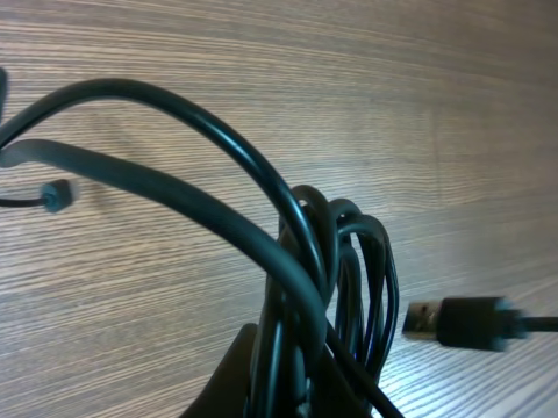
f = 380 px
I'd like the distance from the camera to point (299, 290). Give it in cm.

7.1

Say the depth of point (215, 77). Give it in cm.

27.0

how far point (113, 225) from point (244, 281)
Give it in cm.

9.6

Estimate how far from the lens point (113, 225) is. Give it in cm.

23.2

Please tell me whether point (244, 281) or point (466, 268) is farther from the camera.

point (466, 268)

What's the spatial distance between point (245, 106) and point (215, 77)? Give it in cm.

2.9

How far is point (274, 158) from where the picture was taken? Give it in cm.

28.9

